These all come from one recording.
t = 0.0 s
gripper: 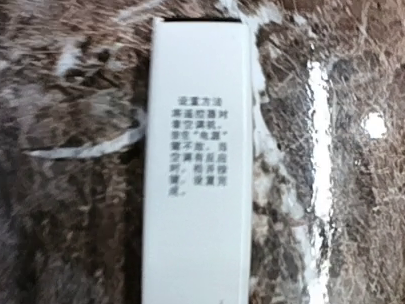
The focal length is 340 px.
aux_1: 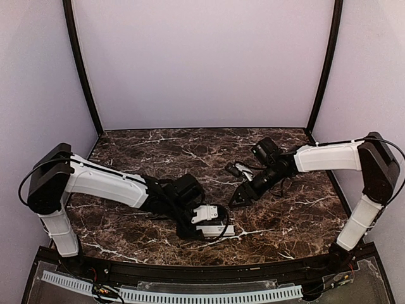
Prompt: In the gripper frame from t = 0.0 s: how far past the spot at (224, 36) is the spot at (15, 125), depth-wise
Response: 2.3 cm

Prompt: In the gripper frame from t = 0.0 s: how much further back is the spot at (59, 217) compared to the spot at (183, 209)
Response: 2.5 cm

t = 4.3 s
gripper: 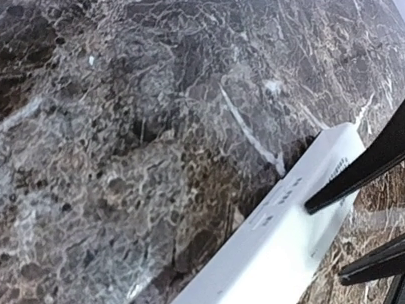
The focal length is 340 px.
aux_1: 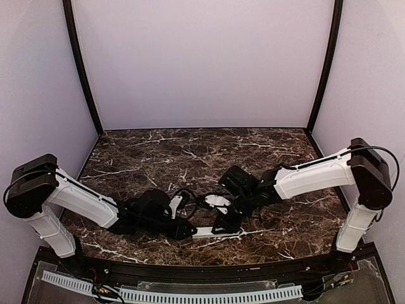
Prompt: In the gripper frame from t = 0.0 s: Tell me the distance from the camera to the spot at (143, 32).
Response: 12.4 cm

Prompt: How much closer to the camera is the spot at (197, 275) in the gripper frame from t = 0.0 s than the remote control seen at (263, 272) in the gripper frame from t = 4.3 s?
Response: 2.3 cm

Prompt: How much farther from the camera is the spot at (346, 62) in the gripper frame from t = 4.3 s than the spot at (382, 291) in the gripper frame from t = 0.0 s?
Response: 14.5 cm

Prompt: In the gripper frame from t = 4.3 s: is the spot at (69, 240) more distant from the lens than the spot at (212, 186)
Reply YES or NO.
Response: NO

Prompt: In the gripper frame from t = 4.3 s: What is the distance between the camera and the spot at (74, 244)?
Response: 9.8 cm

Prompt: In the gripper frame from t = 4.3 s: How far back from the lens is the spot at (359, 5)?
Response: 32.6 cm

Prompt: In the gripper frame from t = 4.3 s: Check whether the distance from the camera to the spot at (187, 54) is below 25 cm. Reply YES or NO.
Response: YES

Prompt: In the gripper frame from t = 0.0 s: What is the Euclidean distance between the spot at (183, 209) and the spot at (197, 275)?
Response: 1.8 cm

